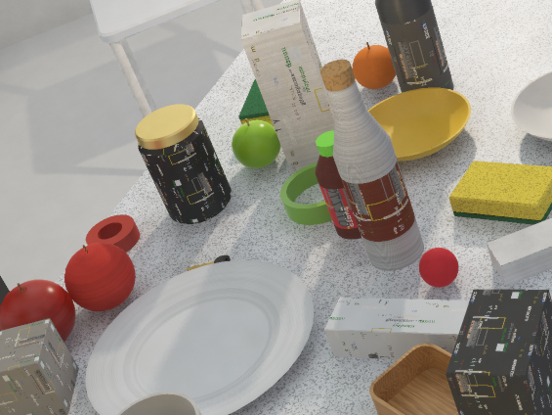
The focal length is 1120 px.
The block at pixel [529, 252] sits 107.7 cm from the camera.
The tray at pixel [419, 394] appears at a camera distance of 100.8 cm.
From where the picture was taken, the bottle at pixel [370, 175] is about 109.7 cm away.
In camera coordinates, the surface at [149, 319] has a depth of 121.8 cm.
